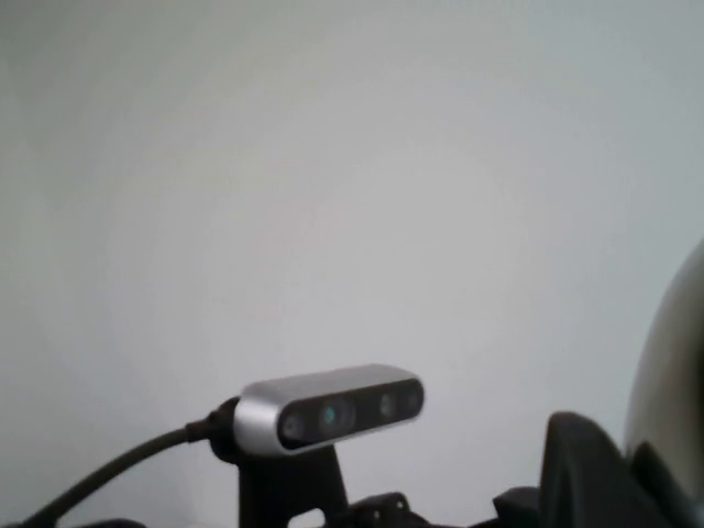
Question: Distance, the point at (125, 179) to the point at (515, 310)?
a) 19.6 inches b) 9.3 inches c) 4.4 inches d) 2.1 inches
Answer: a

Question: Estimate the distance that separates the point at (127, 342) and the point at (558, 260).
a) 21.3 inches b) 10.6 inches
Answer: a

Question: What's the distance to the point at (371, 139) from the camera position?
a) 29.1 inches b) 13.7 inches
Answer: a

